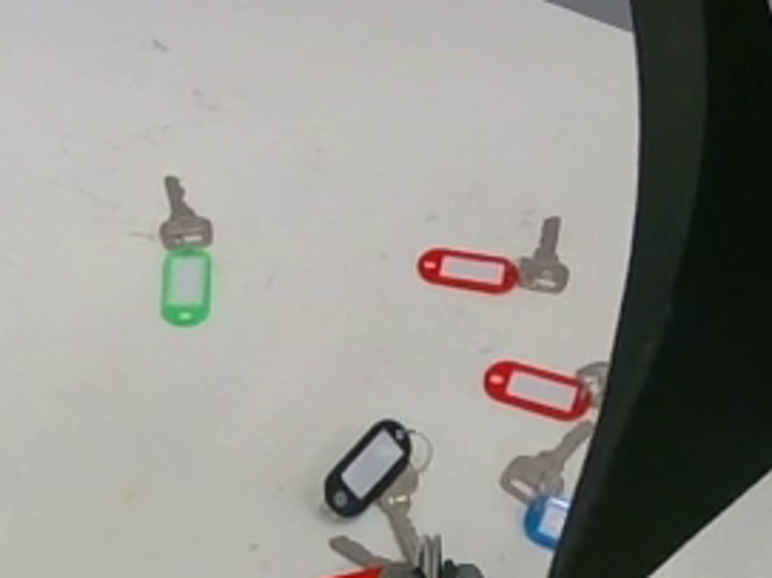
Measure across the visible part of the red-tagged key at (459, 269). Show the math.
Actual span ≈ 4.8 cm
Edge pixels: (419, 262), (518, 279)
Span in the image = √((518 - 419)² + (279 - 262)²) = 100 px
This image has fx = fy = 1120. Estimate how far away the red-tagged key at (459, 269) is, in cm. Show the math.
Depth = focal length · actual span / span in the image = 1120 · 4.8 / 100 = 53.8 cm
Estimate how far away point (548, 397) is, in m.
0.499
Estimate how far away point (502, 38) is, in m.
0.655
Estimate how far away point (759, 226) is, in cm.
18.2
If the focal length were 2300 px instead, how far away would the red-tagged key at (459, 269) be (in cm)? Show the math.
Depth = focal length · actual span / span in the image = 2300 · 4.8 / 100 = 110.4 cm
